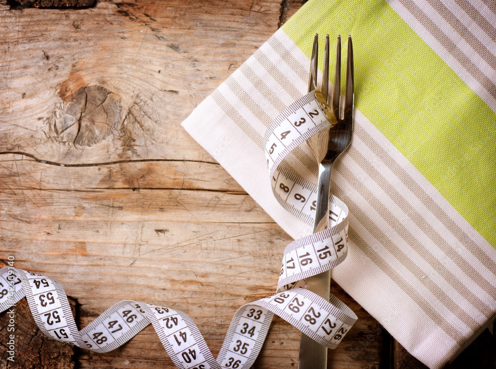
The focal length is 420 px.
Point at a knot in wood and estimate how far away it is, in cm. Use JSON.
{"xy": [86, 117], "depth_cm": 25.6}
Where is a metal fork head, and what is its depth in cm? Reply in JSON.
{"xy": [345, 125], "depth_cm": 23.0}
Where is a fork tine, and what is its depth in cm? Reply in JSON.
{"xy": [349, 85], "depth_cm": 22.5}
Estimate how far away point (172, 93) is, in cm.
25.6
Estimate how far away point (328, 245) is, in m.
0.218
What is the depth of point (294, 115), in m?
0.223
